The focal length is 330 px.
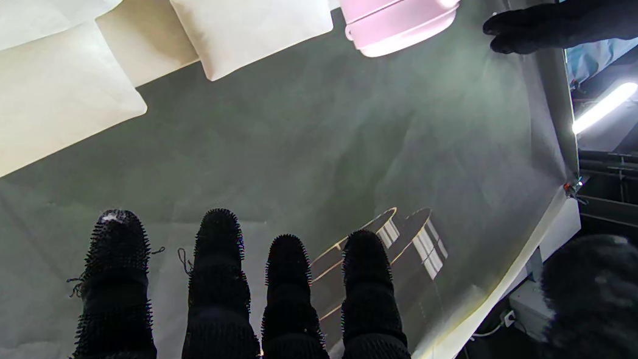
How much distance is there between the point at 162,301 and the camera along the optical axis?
0.54m

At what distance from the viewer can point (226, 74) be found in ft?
1.98

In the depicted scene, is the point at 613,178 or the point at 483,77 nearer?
the point at 483,77

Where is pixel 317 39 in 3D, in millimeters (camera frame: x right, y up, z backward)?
(-5, 300, -710)

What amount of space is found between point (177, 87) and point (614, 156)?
3.94m

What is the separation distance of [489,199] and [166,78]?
0.96 meters

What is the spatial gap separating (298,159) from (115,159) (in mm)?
347

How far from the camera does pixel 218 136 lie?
59.5cm

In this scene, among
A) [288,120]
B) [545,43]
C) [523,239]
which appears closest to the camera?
[545,43]

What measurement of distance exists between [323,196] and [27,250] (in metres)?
0.53

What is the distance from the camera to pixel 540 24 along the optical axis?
0.30 metres

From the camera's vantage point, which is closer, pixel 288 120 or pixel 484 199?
pixel 288 120

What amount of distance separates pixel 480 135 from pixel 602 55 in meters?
1.80

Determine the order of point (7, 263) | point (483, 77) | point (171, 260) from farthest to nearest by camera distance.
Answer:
point (483, 77) → point (171, 260) → point (7, 263)

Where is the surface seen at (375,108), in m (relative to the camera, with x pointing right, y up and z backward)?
(0.136, 0.173, -0.821)

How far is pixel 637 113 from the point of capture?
11.455 ft

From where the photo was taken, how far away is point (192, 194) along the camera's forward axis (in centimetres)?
56.6

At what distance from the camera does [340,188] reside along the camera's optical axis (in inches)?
30.27

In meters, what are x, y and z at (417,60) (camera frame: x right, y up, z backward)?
(0.251, 0.305, -0.875)

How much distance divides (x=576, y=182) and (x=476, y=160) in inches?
29.05

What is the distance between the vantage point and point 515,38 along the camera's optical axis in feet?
1.01

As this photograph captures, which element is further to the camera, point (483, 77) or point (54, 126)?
point (483, 77)

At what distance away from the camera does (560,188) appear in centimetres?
136.4
